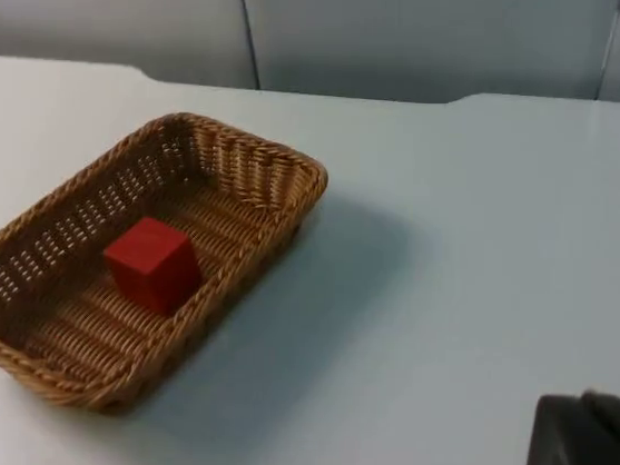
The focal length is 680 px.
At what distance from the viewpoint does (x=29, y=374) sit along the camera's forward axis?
463 millimetres

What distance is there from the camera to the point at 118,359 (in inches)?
20.72

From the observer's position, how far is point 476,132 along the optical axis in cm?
72.5

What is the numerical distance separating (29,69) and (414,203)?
55.1 cm

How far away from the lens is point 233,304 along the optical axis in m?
0.561

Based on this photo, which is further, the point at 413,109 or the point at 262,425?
the point at 413,109

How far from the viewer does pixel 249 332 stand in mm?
546

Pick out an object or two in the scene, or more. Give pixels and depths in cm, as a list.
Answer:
- basket (251, 151): 63.4 cm

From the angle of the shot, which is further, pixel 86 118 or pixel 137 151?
pixel 86 118

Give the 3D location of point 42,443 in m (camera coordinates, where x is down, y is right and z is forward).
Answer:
(0.151, -0.191, 0.488)

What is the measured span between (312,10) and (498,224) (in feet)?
1.149

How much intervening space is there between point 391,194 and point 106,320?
0.288m

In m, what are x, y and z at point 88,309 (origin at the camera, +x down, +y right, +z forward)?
(0.065, -0.184, 0.570)

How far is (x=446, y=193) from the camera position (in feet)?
2.154

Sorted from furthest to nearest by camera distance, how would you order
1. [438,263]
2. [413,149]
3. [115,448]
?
[413,149]
[438,263]
[115,448]

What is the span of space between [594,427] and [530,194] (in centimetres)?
57.2

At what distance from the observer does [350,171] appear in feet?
2.267

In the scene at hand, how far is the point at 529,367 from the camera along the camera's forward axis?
50.0 cm
